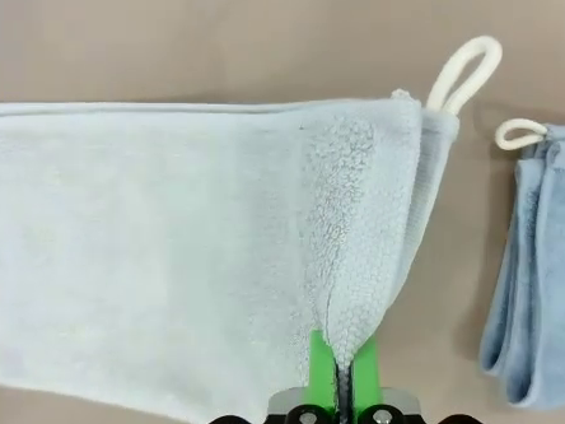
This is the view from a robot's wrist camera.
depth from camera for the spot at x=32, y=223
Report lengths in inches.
Approximately 9.9 inches
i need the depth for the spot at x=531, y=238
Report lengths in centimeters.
Approximately 25.0 centimeters
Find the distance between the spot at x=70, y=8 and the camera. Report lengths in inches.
Approximately 8.9 inches
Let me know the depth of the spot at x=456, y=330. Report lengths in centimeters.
Approximately 27.8 centimeters
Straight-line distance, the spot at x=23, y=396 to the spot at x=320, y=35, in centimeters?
Approximately 30.7 centimeters
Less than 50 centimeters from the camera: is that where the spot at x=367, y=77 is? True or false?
True
